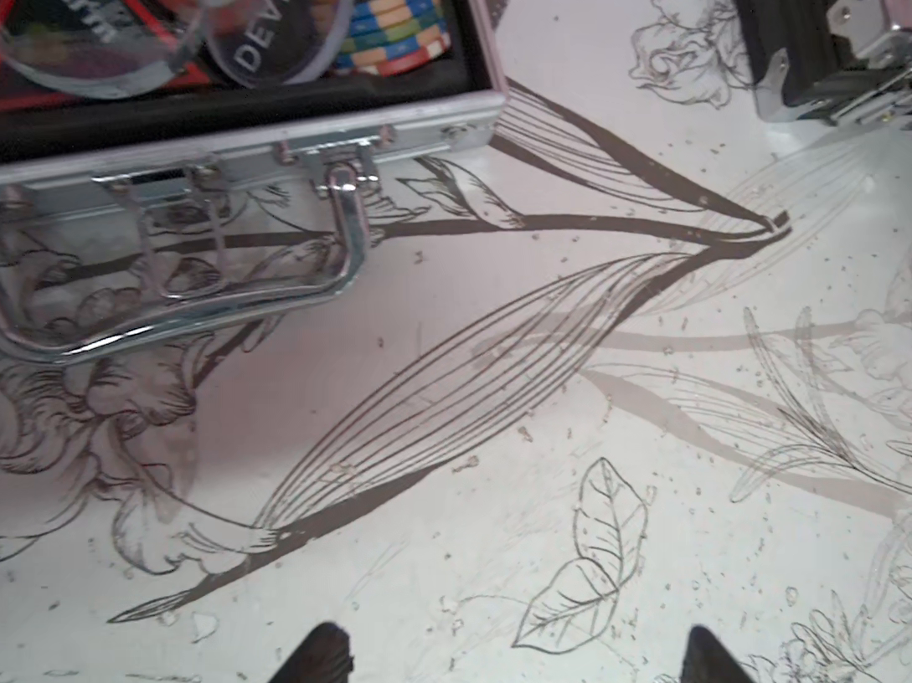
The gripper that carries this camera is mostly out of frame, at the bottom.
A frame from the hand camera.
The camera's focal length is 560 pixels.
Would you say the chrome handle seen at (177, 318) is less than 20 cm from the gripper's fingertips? Yes.
